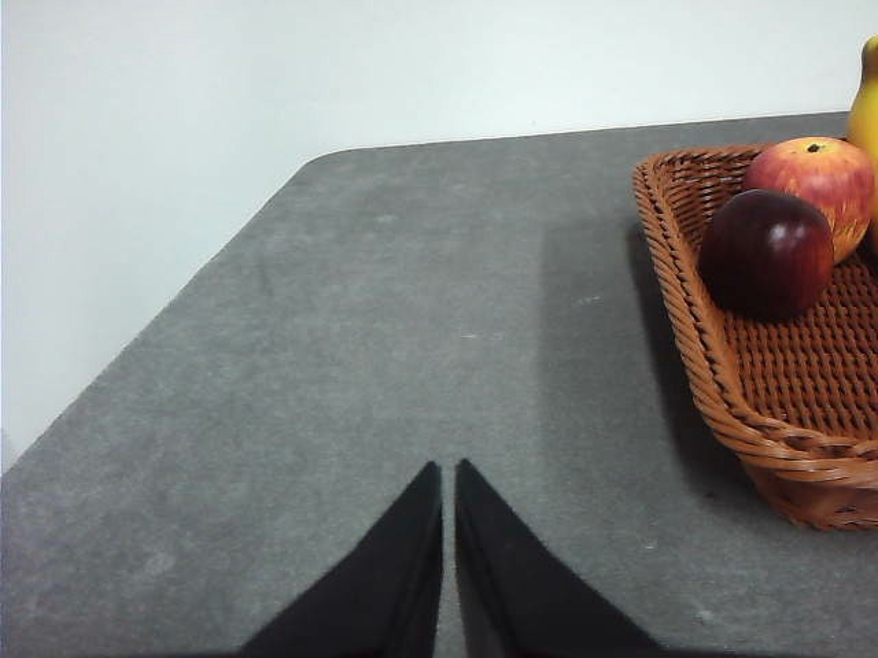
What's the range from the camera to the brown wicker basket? 28.2 cm
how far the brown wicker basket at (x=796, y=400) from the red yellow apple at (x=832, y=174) 13.6 cm
